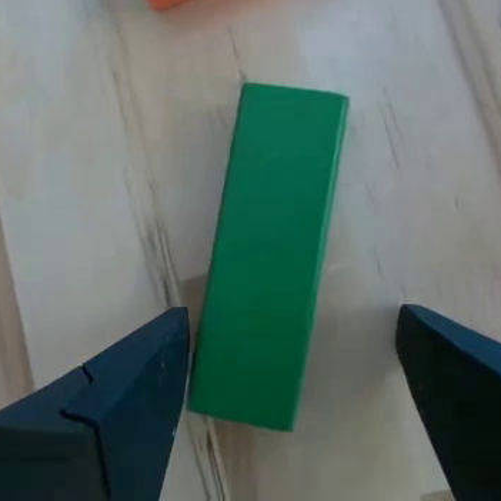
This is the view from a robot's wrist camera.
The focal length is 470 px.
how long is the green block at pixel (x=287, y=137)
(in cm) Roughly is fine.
7 cm
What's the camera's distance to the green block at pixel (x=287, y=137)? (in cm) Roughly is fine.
10 cm
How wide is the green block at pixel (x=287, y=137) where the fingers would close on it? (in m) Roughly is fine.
0.02 m
